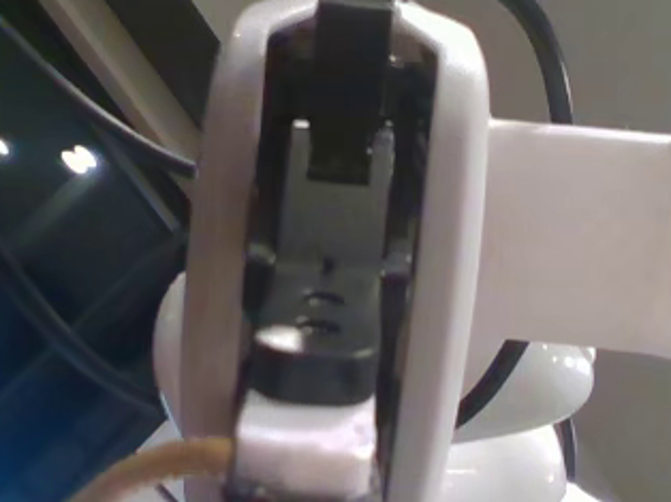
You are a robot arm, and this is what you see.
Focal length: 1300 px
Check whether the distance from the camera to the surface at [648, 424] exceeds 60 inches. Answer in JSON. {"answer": true}
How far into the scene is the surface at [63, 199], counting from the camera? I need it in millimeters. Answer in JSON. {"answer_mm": 3240}
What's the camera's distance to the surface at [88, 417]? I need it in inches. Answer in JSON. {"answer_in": 124.1}
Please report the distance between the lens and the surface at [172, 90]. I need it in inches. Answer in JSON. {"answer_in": 113.0}
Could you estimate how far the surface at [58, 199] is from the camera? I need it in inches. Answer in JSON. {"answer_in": 127.3}
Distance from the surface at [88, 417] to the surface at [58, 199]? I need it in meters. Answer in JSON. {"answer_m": 0.546}
